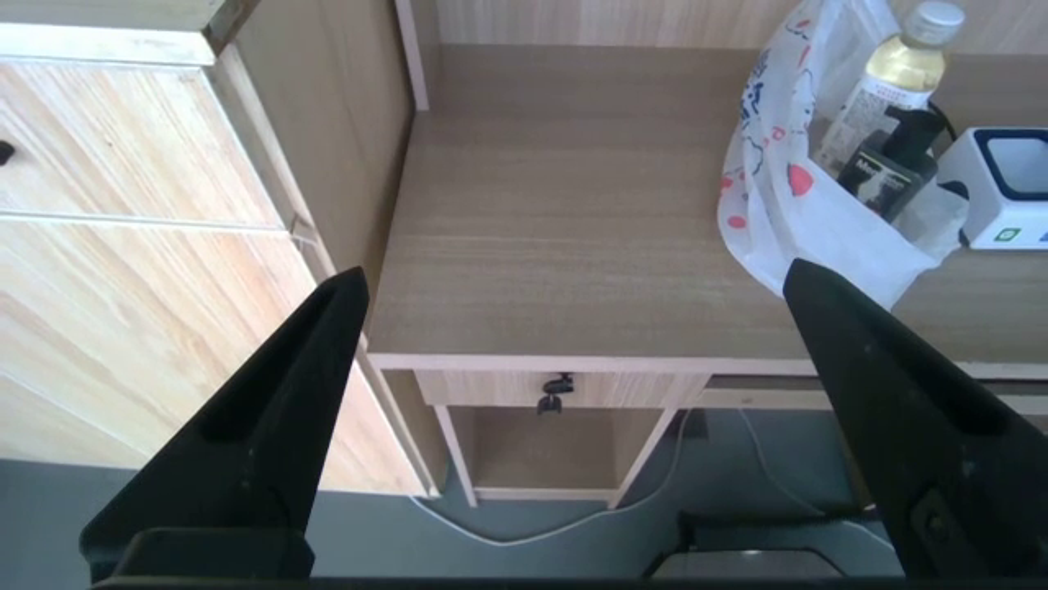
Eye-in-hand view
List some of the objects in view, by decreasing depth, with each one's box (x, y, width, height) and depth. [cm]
1. wooden drawer cabinet: [436, 406, 239, 102], 100.0 cm
2. wooden drawer cabinet: [416, 370, 293, 38], 54.7 cm
3. white box: [937, 128, 111, 123], 50.0 cm
4. white plastic bag: [717, 0, 251, 308], 46.7 cm
5. clear bottle: [814, 2, 150, 175], 46.1 cm
6. wooden drawer cabinet: [0, 0, 447, 497], 35.1 cm

